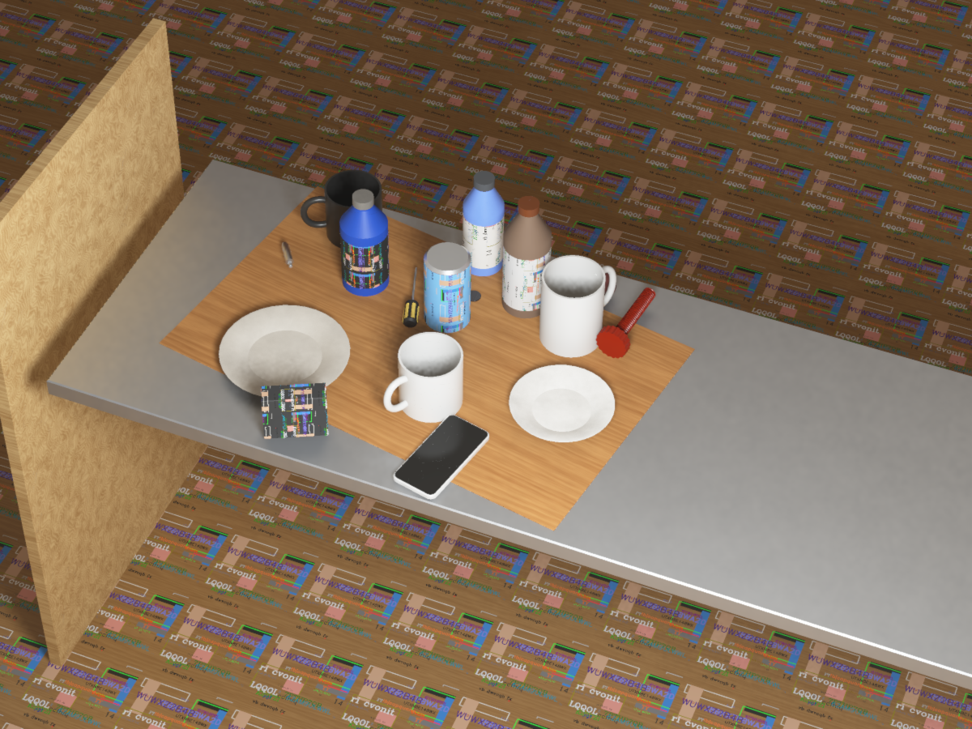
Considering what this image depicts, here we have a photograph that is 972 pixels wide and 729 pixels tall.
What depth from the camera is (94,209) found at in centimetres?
332.1

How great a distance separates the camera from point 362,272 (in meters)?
3.274

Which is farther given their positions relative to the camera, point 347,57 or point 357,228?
point 347,57

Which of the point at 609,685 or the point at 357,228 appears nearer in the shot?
the point at 357,228

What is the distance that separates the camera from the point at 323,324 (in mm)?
3250

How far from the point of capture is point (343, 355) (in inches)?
126.18

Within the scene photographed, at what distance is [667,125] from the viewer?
15.226 ft

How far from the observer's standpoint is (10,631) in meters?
3.732

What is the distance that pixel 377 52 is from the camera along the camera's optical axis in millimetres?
4792

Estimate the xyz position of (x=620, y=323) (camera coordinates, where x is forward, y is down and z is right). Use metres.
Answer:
(3.231, -0.058, 0.190)

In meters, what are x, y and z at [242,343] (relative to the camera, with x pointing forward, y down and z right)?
(3.225, -0.029, -0.342)

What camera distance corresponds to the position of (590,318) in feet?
10.446

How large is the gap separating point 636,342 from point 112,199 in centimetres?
79.8

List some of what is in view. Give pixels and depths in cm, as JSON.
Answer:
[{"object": "bottle", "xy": [525, 259], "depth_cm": 319.8}, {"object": "screwdriver", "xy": [411, 309], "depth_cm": 326.2}]

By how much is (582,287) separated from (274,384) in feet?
1.491

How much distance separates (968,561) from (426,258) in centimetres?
84.1

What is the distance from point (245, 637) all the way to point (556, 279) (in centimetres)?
89.9
